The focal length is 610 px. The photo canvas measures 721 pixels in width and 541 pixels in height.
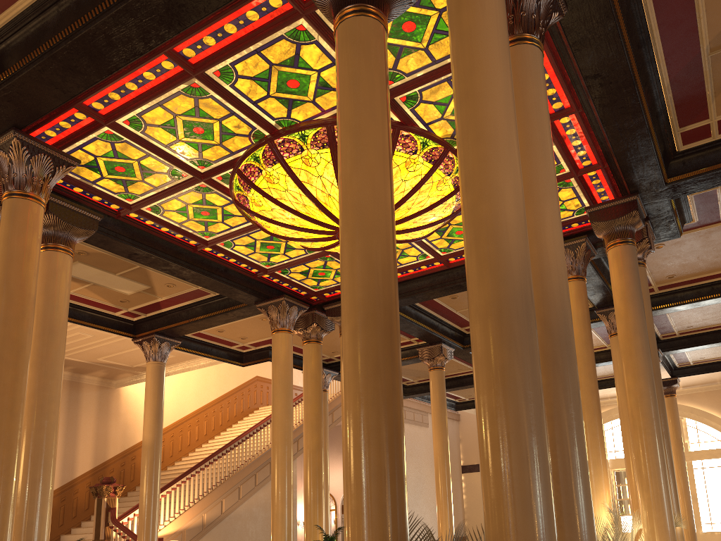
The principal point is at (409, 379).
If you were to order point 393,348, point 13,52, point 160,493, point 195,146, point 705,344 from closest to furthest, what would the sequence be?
point 393,348 → point 13,52 → point 195,146 → point 160,493 → point 705,344

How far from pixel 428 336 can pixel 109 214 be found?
6.80m

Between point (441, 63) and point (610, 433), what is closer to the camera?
point (441, 63)

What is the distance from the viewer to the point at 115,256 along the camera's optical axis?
9056 millimetres

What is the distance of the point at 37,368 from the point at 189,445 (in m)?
12.5

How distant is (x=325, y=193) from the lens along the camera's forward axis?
6.85 m

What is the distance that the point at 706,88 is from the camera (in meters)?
6.20

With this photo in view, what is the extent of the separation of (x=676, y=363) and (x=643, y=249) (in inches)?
432

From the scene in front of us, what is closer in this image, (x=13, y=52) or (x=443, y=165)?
(x=13, y=52)

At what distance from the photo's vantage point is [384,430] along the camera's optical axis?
3.38 metres

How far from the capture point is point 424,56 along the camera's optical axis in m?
5.53

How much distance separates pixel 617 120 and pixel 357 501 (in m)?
4.91

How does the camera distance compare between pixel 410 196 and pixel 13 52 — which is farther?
pixel 410 196

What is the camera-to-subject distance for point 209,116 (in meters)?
6.15

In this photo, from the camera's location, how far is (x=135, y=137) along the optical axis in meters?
6.37

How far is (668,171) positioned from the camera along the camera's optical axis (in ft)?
24.4

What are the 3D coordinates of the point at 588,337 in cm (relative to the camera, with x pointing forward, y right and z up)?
(861, 252, 59)

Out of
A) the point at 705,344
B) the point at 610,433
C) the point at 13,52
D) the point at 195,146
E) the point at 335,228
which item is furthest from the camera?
the point at 610,433

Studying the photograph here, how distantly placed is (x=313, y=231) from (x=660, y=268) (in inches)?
257

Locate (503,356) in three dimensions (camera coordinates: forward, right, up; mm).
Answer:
(3049, 472, 117)

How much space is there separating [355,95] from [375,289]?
1310 mm

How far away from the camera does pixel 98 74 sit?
202 inches

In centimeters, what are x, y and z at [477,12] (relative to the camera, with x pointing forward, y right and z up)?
(351, 37, 210)
